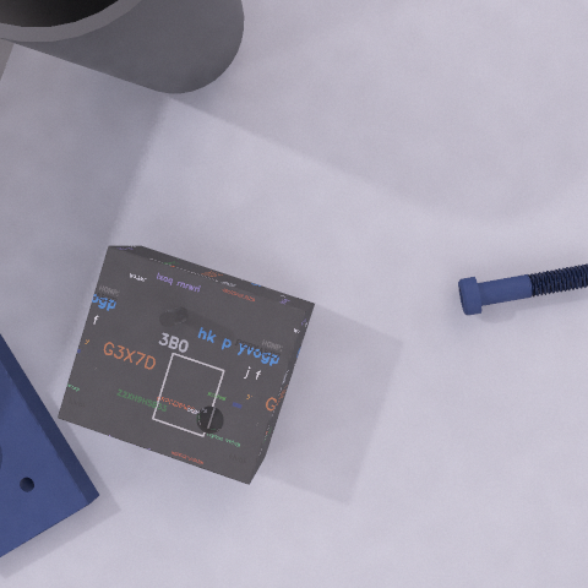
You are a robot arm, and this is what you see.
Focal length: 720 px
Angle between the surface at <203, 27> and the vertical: 6°
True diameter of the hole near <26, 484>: 0.2 inches
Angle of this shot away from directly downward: 8°
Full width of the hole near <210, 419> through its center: 0.3 inches
